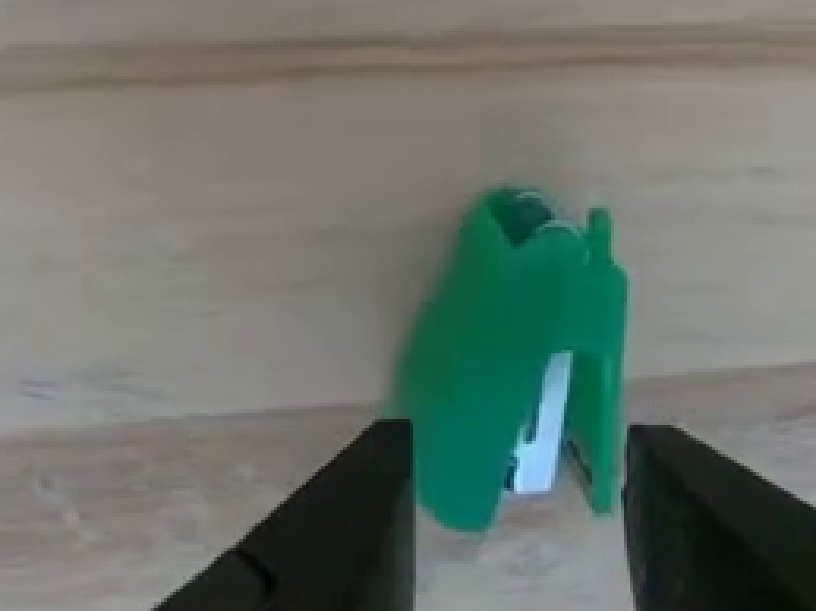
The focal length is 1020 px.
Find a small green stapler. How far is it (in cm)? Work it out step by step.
Pixel: (511, 360)
Edge pixels: (399, 358), (626, 364)
Size in the image = √((626 - 399)² + (364 - 358)²) = 227 px
Actual size ≈ 2.9 cm
Depth = focal length · actual size / size in the image = 1020 · 2.9 / 227 = 13.0 cm
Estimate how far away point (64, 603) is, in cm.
14.0
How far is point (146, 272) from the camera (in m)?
0.122
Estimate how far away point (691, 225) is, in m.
0.132
